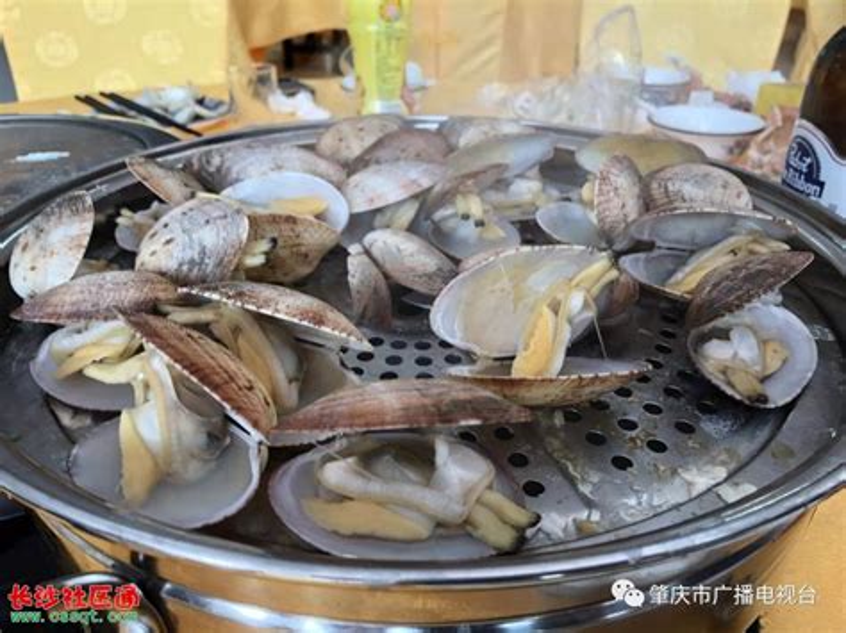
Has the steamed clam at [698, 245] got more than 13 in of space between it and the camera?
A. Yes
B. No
A. Yes
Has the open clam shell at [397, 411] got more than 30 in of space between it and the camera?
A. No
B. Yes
A. No
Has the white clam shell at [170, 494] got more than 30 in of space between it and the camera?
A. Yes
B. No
B. No
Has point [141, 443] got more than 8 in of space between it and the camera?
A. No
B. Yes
B. Yes
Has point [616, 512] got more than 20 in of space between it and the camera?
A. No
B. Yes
A. No
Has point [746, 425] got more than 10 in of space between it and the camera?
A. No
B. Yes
B. Yes
